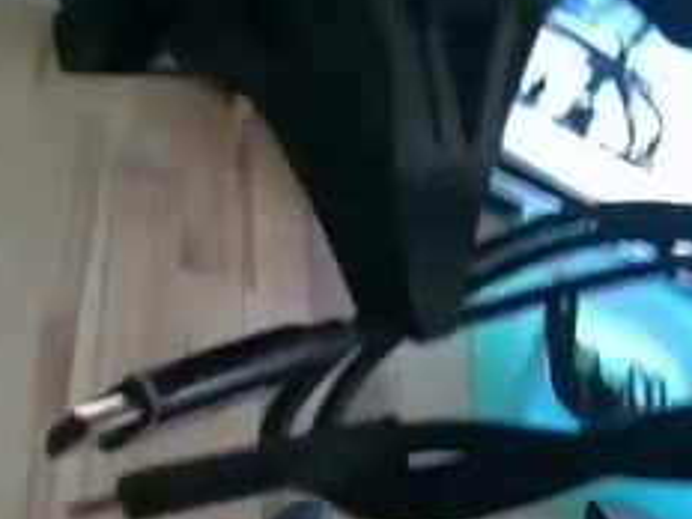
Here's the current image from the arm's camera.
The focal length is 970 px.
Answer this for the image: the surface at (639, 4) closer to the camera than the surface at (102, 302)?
Nope.

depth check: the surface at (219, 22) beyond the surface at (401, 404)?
Nope.

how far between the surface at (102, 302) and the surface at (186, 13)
254 millimeters.

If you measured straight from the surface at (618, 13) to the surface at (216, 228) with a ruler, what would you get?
3268 millimeters.

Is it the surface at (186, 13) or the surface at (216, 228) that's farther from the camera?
The surface at (216, 228).

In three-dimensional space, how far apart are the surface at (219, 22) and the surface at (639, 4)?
3331 millimeters.

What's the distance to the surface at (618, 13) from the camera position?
3511 millimeters.

